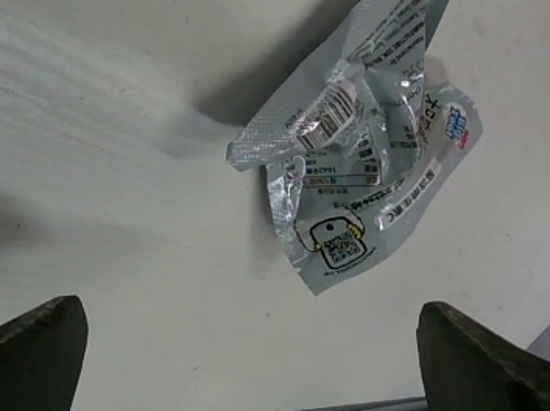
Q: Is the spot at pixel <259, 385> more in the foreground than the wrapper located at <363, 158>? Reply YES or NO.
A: NO.
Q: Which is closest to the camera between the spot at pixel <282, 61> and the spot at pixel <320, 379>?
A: The spot at pixel <282, 61>.
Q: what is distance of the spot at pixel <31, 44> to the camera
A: 13 centimetres.
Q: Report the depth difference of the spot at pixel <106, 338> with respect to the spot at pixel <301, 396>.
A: -15 centimetres.
